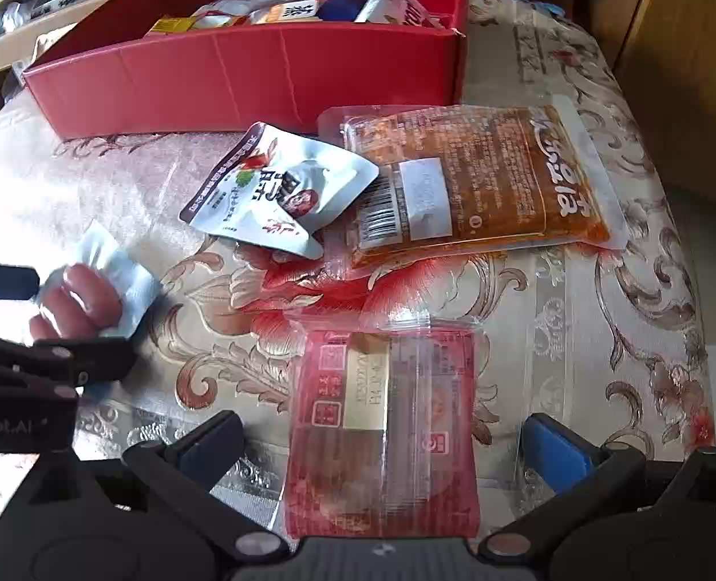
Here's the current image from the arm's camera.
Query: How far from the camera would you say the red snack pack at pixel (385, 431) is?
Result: 12.1 cm.
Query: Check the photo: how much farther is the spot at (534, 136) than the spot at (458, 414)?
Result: 5.7 cm.
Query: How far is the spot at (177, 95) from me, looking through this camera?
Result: 20.7 cm.
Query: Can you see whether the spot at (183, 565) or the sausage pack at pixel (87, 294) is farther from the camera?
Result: The sausage pack at pixel (87, 294).
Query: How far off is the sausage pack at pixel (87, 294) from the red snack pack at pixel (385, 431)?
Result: 14.2 cm.
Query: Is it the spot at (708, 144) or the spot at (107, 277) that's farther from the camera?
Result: The spot at (708, 144).
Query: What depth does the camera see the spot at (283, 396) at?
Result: 15.4 cm.
